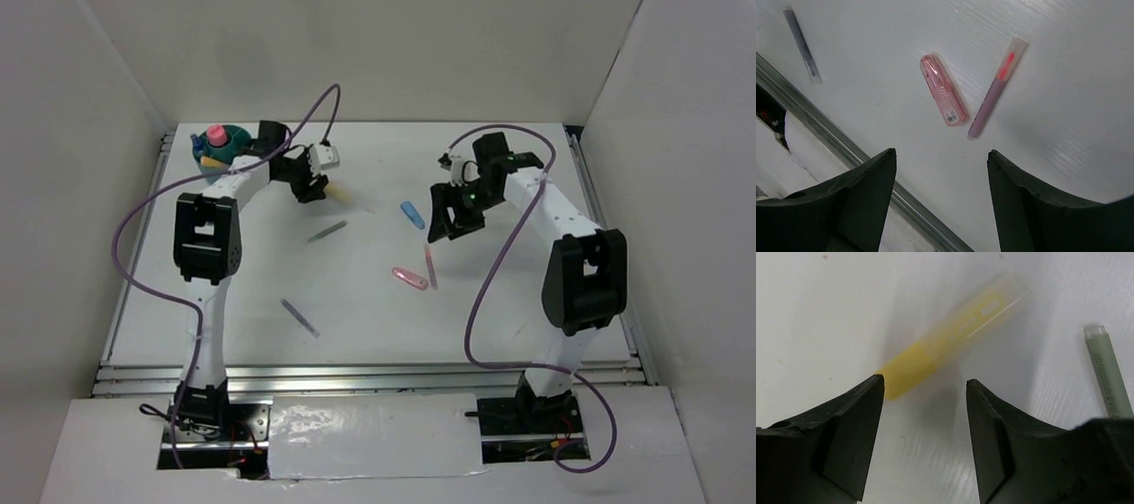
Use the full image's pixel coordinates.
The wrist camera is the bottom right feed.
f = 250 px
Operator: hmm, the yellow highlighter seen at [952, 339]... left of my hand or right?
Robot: right
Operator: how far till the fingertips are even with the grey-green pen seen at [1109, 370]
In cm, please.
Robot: 0.7 centimeters
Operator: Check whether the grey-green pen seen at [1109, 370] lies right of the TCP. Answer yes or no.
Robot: yes
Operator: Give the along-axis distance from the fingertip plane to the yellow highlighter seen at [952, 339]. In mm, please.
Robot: 36 millimeters
